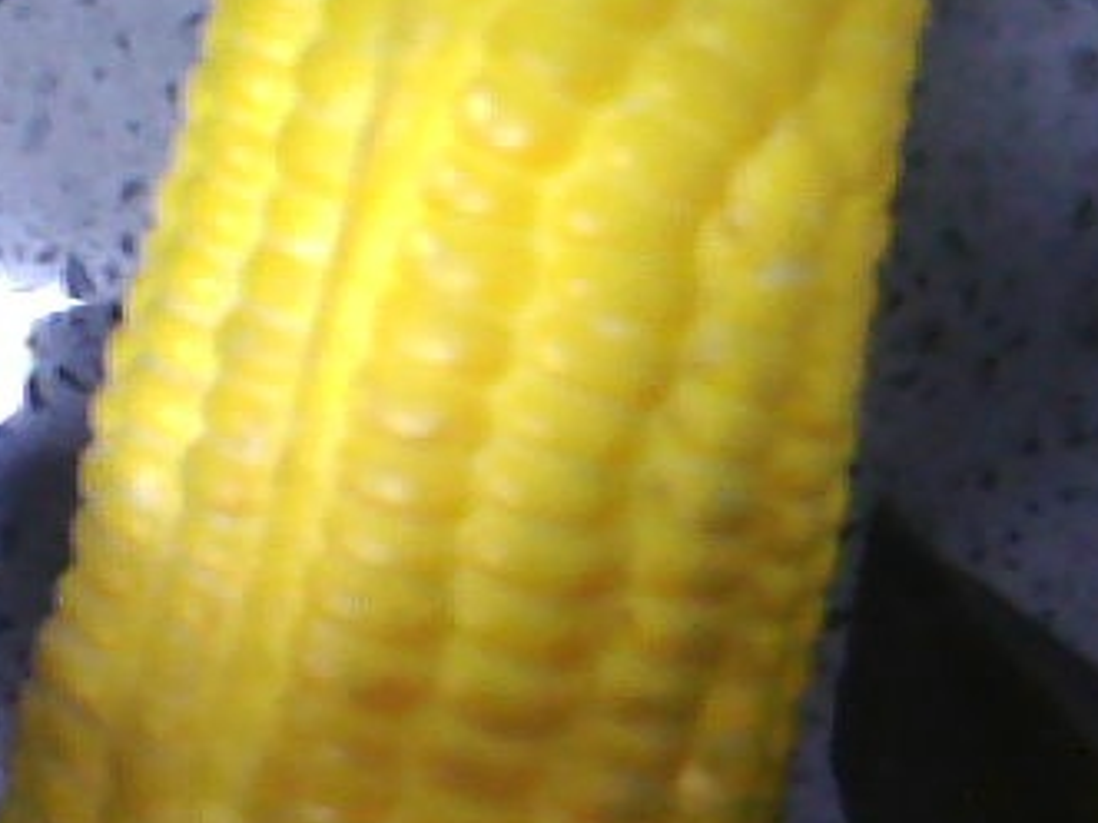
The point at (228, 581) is 42 mm above the counter.
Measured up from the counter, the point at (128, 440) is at 36 mm.
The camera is 135 mm above the counter.
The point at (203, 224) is 37 mm above the counter.
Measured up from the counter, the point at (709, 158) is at 43 mm.
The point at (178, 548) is 40 mm above the counter.
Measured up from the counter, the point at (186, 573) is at 41 mm.
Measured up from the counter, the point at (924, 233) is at 0 mm.
